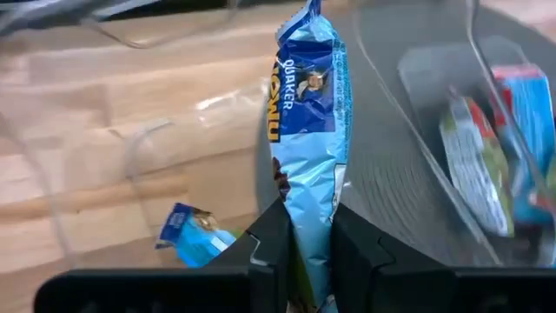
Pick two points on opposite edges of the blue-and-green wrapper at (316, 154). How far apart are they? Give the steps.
True span ≈ 2.3 cm
Endpoints: (271, 152), (347, 156)
Apparent span = √((347 - 271)² + (156 - 152)²) = 76 px
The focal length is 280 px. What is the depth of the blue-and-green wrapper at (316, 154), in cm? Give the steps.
Depth = focal length · true span / apparent span = 280 · 2.3 / 76 = 8.5 cm
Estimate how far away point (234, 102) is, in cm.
23.2
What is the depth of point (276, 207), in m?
0.093
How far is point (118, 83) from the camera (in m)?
0.223
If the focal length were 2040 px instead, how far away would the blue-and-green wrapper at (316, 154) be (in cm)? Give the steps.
Depth = focal length · true span / apparent span = 2040 · 2.3 / 76 = 61.7 cm
